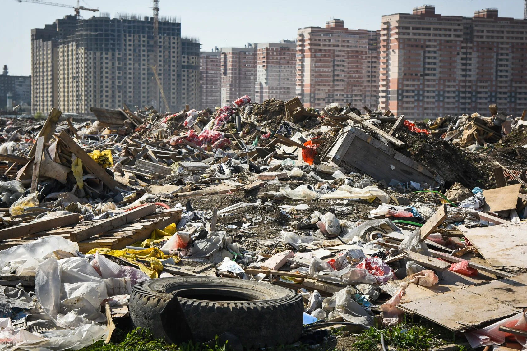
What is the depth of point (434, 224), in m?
5.027
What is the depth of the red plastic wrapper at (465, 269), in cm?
475.0
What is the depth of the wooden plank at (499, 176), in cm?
843.0
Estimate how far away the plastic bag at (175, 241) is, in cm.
553.1
